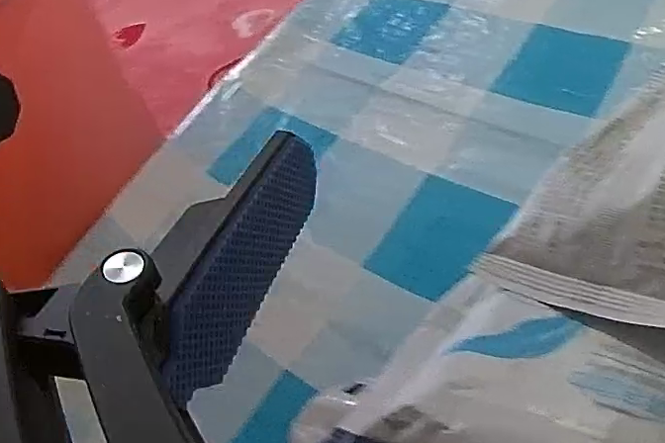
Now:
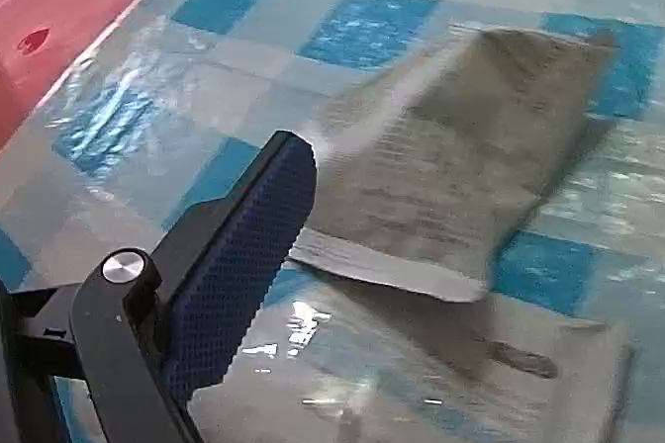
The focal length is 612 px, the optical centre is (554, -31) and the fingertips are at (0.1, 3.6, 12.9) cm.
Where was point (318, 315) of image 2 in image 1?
[599, 360]
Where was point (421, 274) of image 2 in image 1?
out of view
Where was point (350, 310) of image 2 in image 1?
[627, 352]
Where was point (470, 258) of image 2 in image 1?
out of view
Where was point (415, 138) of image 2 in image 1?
out of view
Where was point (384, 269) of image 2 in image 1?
[664, 314]
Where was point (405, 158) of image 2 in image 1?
out of view
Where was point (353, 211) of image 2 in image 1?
[627, 261]
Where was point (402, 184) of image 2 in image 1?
out of view
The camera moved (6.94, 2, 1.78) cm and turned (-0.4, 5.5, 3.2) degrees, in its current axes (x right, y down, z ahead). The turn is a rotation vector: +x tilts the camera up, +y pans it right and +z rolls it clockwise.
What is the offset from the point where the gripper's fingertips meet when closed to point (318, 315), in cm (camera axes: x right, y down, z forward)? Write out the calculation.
Match in image 1: (599, 360)
Lens distortion: too large to triangulate
Depth: about 13.9 cm
Right of the camera: about -6.5 cm
Down from the camera: about 9.5 cm
From the fingertips = (right, down, depth) - fingertips = (-6.5, 9.5, 13.9) - (0.1, 3.6, 12.9) = (-6.6, 5.9, 1.0) cm
If I closed now, would that point be between the fingertips? no
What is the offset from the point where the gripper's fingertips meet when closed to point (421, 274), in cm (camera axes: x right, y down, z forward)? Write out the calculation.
Match in image 1: out of view, so can't triangulate
Depth: about 14.4 cm
Right of the camera: about -3.5 cm
Down from the camera: about 8.0 cm
From the fingertips = (right, down, depth) - fingertips = (-3.5, 8.0, 14.4) - (0.1, 3.6, 12.9) = (-3.6, 4.4, 1.5) cm
If I closed now, would that point be between the fingertips? no
